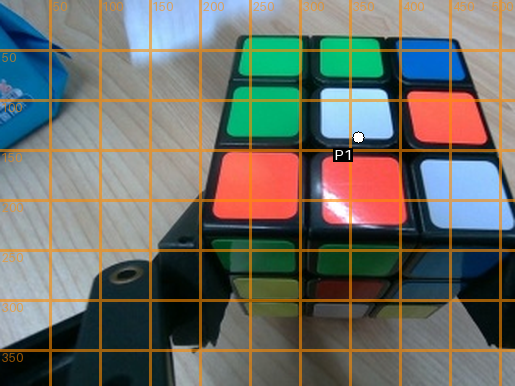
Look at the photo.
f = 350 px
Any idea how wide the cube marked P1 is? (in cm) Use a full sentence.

The real-world width of the cube marked P1 is close to 5.0 centimeters.

